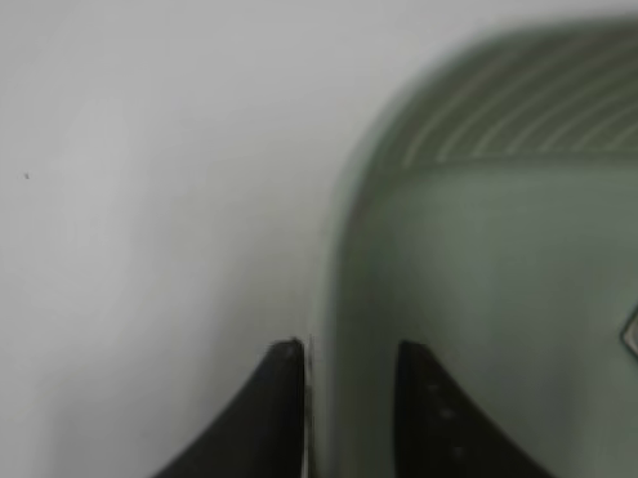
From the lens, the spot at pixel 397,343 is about 0.18 meters away.
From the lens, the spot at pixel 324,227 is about 0.18 meters away.
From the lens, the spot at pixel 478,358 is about 0.19 meters away.
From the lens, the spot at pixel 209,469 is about 0.08 meters away.
